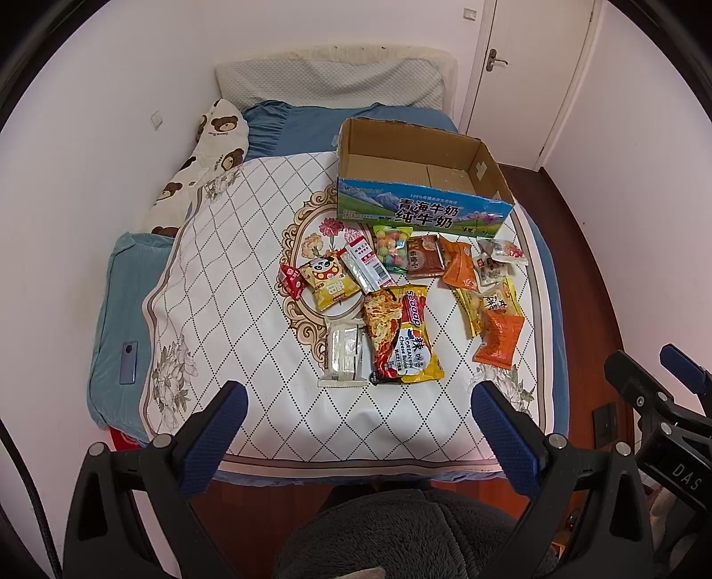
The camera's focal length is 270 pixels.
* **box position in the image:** (423, 178)
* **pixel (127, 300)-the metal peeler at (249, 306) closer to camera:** no metal peeler visible
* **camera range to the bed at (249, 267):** 19.3 inches
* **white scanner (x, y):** white scanner not visible
